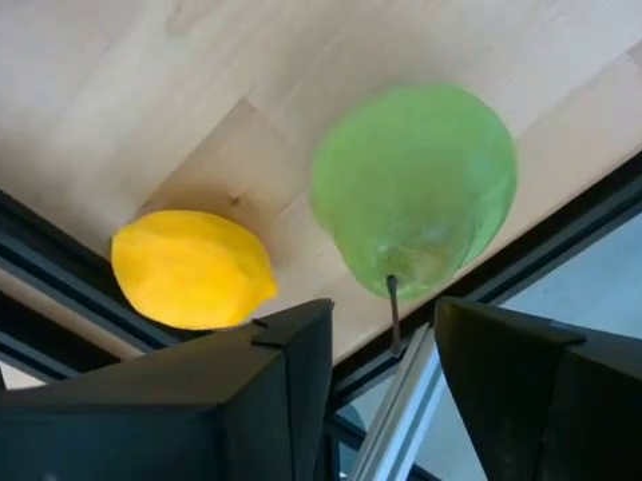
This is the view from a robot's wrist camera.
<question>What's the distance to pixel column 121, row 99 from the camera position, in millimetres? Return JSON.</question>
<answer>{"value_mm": 174}</answer>
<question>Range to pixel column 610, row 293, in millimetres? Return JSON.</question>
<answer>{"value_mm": 243}</answer>
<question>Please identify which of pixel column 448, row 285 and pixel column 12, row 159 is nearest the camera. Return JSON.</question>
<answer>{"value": "pixel column 12, row 159"}</answer>
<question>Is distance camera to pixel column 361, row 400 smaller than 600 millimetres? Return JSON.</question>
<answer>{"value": true}</answer>
